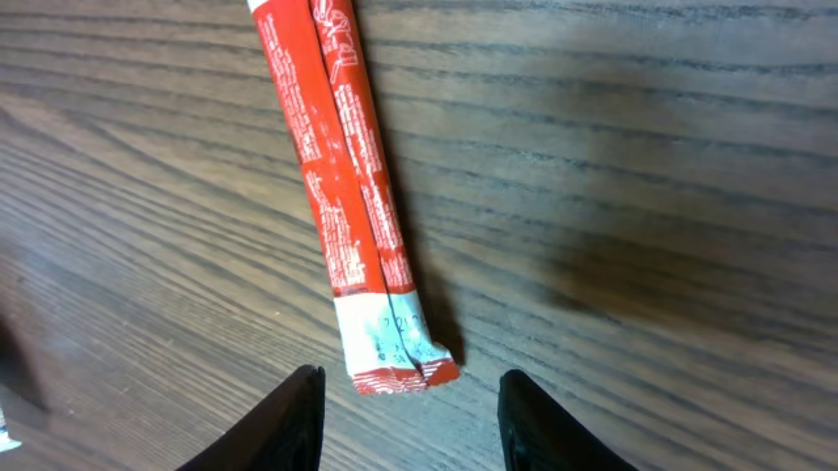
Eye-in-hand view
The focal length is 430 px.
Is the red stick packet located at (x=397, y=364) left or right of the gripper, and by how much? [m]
0.005 meters to the left

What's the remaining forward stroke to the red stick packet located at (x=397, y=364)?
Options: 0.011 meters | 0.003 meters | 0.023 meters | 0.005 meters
0.023 meters

